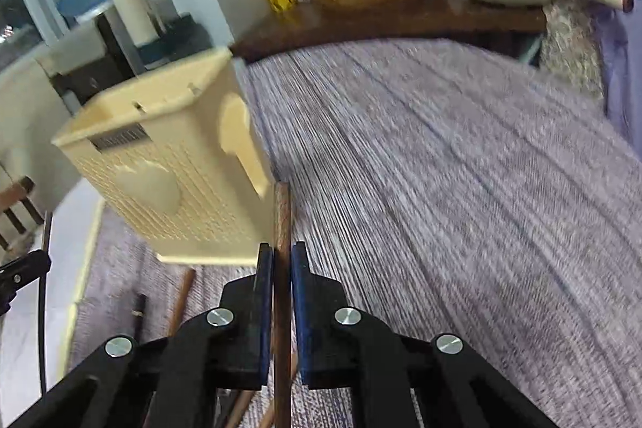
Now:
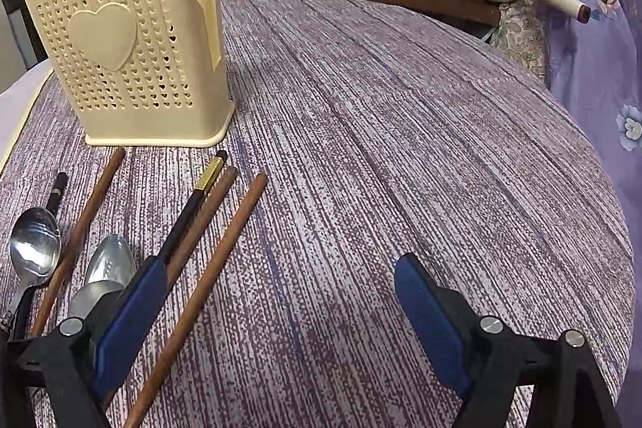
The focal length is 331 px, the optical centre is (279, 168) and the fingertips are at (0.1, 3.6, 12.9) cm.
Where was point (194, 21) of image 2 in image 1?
[227, 171]
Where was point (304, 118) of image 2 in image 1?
[360, 223]
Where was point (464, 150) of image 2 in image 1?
[518, 235]
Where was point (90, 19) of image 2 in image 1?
[130, 175]
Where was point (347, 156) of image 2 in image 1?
[401, 266]
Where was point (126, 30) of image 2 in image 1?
[167, 184]
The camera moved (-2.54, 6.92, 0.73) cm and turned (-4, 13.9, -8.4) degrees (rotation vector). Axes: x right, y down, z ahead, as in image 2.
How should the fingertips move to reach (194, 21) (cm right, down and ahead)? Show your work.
Match in image 1: (227, 171)
Lens distortion: too large to triangulate
Estimated depth ~ 18.0 cm
Right of the camera ~ -5.1 cm
Down from the camera ~ -8.8 cm
From the fingertips = (right, down, depth) - fingertips = (-5.1, -8.8, 18.0) - (0.1, 3.6, 12.9) = (-5.2, -12.4, 5.1) cm
Between the fingers? no
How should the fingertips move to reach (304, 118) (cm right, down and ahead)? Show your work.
Match in image 1: (360, 223)
Lens distortion: small
With the camera's turn undone = (360, 223) rotated by (4, -13.9, 8.4) degrees = (271, 203)
Parallax in y = 203 - 118 = 85 px
Pixels from centre = 203 - 168 = 35 px
Depth = (focal length * move down - pixels from centre * move ahead) / parallax = (331 * 6.92 - 35 * 0.73) / 85 = (2290.52 - 25.55) / 85 = 2264.97 / 85 = 26.6 cm
Right of the camera = (x - centre x) * depth / focal length = (304 - 279) * 26.6 / 331 = 2.0 cm
Down from the camera = (y - centre y) * depth / focal length = (118 - 168) * 26.6 / 331 = -4.0 cm
From the fingertips = (right, down, depth) - fingertips = (2.0, -4.0, 26.6) - (0.1, 3.6, 12.9) = (1.9, -7.6, 13.7) cm
Between the fingers? no
